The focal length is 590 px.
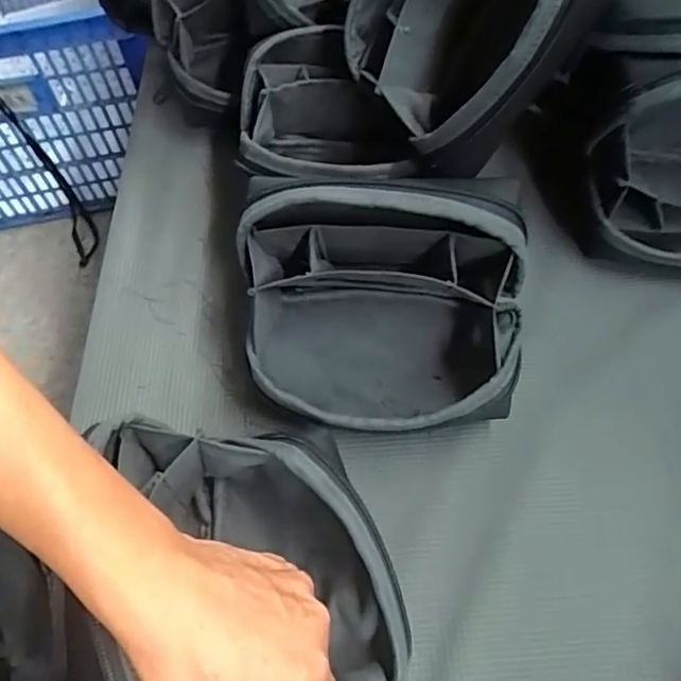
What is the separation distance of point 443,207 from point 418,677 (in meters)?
0.246

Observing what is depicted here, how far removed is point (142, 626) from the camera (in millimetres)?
216

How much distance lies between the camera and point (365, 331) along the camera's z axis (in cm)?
39.2

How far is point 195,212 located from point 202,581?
323 millimetres

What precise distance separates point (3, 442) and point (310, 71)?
338 mm

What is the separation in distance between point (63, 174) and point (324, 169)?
1.450 meters

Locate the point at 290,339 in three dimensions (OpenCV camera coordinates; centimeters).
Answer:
(-3.3, 0.0, 39.2)

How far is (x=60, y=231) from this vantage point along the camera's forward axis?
162.4 centimetres

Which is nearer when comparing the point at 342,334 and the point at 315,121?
the point at 342,334

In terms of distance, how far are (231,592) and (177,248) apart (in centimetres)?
29.7

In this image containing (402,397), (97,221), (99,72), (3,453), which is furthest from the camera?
(97,221)

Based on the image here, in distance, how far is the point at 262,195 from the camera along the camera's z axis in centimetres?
33.7

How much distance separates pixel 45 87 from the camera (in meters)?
1.384

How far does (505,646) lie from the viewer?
31.6 centimetres

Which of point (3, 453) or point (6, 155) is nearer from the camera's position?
point (3, 453)

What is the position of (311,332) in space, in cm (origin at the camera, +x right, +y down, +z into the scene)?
(-1.9, -0.5, 39.3)

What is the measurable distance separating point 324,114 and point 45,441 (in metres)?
0.318

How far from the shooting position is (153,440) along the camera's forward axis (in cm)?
31.2

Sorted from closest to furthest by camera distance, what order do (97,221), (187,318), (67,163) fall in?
(187,318) < (67,163) < (97,221)

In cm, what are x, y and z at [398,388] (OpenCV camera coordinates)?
(3.7, 3.1, 37.7)

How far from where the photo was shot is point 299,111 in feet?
1.435

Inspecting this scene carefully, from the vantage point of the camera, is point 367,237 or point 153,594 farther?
point 367,237

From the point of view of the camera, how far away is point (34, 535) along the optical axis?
211mm
